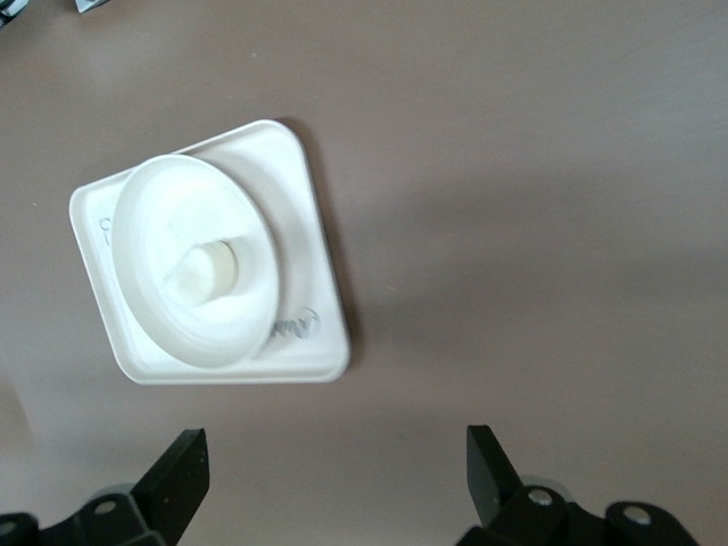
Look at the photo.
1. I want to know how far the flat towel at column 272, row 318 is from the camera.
I can't spot any flat towel.
